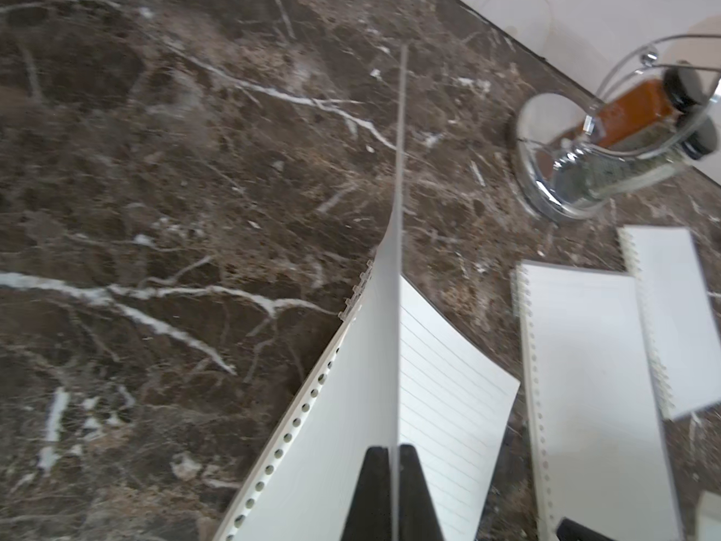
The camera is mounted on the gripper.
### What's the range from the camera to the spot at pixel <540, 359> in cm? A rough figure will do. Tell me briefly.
It's about 34 cm away.

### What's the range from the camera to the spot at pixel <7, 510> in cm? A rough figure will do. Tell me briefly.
It's about 20 cm away.

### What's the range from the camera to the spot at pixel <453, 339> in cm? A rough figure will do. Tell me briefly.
It's about 32 cm away.

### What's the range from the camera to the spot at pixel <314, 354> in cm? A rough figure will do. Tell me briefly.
It's about 27 cm away.

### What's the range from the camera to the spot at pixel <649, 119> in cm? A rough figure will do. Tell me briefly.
It's about 33 cm away.

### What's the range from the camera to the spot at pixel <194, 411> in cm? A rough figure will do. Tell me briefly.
It's about 24 cm away.

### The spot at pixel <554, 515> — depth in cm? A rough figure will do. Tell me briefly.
I'd estimate 31 cm.

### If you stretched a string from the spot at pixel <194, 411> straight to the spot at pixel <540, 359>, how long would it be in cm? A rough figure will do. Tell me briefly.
29 cm or so.

